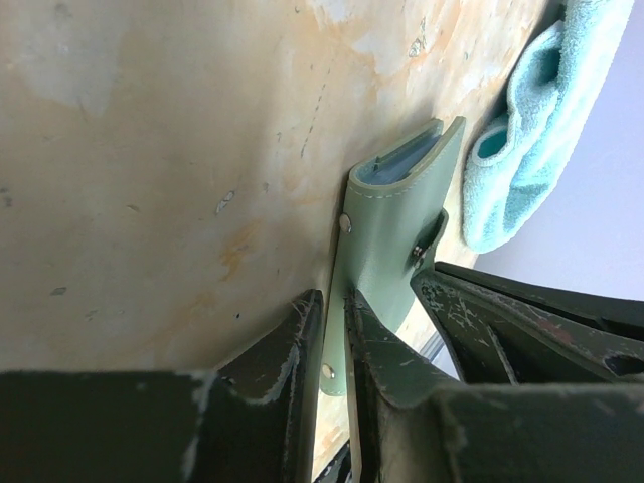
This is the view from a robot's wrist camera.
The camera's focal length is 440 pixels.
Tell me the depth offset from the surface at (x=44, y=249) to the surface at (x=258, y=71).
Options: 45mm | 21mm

21mm

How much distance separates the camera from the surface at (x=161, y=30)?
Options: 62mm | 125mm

62mm

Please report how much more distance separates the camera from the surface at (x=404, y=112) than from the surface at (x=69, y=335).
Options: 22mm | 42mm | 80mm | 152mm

80mm

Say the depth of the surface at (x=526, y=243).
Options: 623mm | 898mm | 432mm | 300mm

623mm

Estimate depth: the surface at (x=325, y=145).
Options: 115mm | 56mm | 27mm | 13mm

115mm

